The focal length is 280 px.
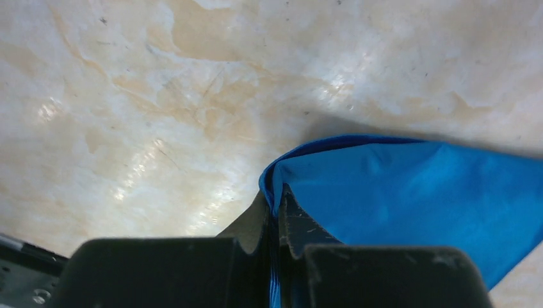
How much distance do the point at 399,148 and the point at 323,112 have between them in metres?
0.05

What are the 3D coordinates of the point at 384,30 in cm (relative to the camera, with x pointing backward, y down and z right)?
(-13.1, -5.9, 5.2)

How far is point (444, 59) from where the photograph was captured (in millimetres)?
138

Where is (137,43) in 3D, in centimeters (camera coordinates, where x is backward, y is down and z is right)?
(-13.6, -5.4, -6.8)

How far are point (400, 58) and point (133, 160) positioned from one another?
169mm

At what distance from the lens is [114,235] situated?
226mm

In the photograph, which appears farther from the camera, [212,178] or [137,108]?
[212,178]

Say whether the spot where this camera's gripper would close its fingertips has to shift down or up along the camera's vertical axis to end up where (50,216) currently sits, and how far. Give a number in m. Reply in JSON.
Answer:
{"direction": "down", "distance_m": 0.029}

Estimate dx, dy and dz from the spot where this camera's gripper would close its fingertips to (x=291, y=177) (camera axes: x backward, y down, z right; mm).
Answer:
(-14, -6, 9)

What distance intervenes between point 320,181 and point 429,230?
98mm

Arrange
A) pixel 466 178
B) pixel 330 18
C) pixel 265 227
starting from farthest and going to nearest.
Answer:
pixel 466 178, pixel 330 18, pixel 265 227

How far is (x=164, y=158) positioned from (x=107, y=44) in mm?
72

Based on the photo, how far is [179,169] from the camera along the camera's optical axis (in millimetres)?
183

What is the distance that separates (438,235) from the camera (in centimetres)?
20.4

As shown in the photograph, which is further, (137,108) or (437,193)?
(437,193)

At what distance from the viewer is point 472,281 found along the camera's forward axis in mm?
31

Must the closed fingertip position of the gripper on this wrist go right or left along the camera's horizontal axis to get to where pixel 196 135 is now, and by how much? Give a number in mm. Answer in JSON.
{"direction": "left", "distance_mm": 48}

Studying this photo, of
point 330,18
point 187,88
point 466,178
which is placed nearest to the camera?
point 330,18

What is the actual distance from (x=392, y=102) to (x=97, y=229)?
23.8 centimetres

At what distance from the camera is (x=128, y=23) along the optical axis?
0.428ft

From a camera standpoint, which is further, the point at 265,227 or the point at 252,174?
the point at 252,174

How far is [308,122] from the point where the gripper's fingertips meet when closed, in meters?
0.04

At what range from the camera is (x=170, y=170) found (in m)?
0.18

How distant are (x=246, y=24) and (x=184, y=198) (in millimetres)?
127

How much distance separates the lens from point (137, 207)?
205 mm

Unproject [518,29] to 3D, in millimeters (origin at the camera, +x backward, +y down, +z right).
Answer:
(-130, -59, 115)

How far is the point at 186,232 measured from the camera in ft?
0.73
